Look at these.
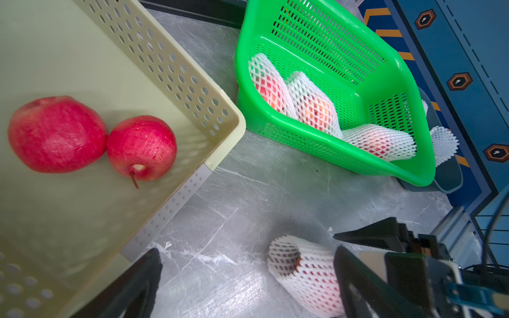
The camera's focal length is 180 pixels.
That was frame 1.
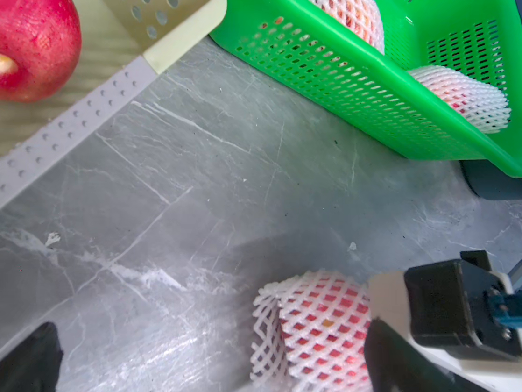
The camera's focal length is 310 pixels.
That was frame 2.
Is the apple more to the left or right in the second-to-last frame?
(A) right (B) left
B
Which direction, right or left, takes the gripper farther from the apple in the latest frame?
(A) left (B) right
B
